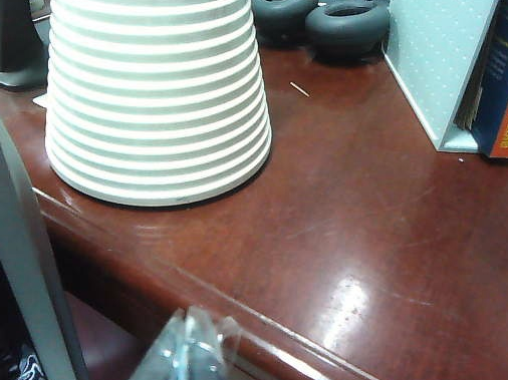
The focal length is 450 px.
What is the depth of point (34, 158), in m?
0.363
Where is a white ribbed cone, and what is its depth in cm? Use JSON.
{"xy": [158, 64], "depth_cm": 28.0}
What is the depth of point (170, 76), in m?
0.283
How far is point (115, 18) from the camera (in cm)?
27.0
